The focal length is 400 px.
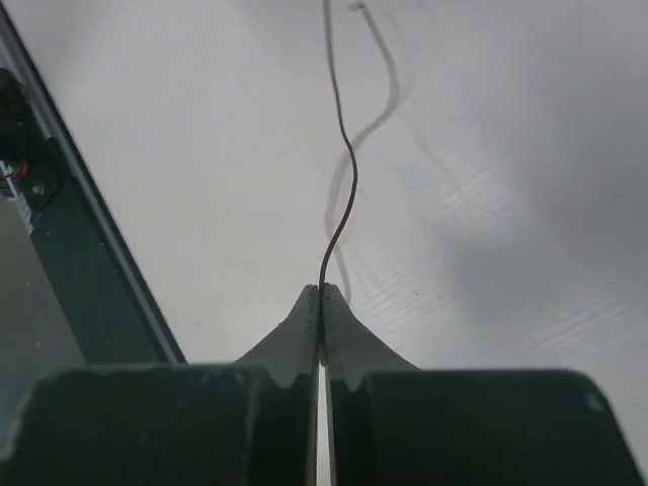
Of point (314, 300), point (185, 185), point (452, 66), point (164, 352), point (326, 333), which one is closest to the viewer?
point (326, 333)

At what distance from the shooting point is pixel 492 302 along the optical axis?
0.274m

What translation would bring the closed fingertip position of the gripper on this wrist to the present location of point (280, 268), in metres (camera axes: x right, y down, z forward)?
(-0.038, 0.001, 0.204)

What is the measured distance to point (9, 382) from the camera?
575 millimetres

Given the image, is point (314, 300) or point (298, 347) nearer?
point (298, 347)

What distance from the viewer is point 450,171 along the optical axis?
0.279 m

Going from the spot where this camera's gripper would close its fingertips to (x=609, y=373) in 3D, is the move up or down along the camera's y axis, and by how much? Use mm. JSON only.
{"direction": "down", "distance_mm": 61}

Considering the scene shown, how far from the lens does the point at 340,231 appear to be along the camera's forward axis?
0.323 metres

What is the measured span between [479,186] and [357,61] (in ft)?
0.440

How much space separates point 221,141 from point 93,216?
0.226 m

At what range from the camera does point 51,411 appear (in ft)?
0.103

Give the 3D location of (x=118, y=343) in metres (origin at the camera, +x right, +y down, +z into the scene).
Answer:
(-0.247, 0.114, 0.470)

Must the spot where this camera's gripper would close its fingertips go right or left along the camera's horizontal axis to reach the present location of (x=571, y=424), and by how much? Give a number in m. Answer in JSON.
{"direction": "right", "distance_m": 0.020}

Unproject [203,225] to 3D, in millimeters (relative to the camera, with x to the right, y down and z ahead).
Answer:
(-121, -23, 392)

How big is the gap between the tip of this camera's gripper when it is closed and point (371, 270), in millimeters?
169

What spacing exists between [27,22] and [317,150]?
465 millimetres

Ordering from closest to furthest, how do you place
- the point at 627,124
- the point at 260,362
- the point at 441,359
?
1. the point at 260,362
2. the point at 627,124
3. the point at 441,359

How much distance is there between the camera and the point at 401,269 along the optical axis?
302 millimetres

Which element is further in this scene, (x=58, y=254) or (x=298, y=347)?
(x=58, y=254)

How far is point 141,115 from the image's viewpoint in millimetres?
420

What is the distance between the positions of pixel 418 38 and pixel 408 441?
0.306 m

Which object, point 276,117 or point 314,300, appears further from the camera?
point 276,117

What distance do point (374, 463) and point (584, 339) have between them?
0.898ft

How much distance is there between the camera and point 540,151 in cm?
25.2

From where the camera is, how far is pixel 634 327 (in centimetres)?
23.7

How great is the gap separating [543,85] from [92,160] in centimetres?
46.9

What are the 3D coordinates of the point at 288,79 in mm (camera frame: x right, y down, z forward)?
(-31, -143, 333)
